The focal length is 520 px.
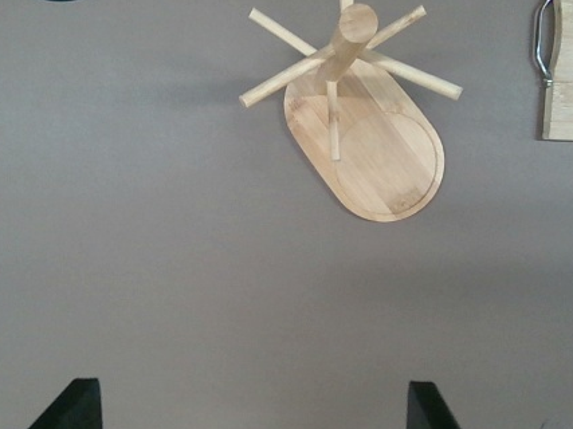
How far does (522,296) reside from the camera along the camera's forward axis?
63.9cm

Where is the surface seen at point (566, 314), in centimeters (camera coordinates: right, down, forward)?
(34.8, 12.4, 64.2)

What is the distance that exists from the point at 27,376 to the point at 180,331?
7.89 inches

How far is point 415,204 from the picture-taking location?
0.617 meters

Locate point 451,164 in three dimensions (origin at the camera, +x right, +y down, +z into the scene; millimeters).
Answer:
(197, -60, 621)

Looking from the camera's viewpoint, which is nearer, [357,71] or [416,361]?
[357,71]

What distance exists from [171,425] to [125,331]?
13.3cm

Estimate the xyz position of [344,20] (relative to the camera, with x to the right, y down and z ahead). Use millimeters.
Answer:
(35, -119, 320)

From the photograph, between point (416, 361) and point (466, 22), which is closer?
point (466, 22)

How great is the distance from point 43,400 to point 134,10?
489 mm

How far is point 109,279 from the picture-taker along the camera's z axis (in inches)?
24.85

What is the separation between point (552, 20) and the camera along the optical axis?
599 mm

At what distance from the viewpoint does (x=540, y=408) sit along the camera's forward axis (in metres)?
0.655

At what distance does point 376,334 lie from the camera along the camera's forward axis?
642mm

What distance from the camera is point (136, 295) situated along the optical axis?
24.95 inches

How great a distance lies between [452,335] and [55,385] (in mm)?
498

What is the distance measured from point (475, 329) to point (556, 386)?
0.131 metres

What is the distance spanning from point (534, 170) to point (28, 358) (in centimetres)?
66.0

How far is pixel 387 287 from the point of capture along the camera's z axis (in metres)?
0.636

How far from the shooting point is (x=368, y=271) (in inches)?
24.96
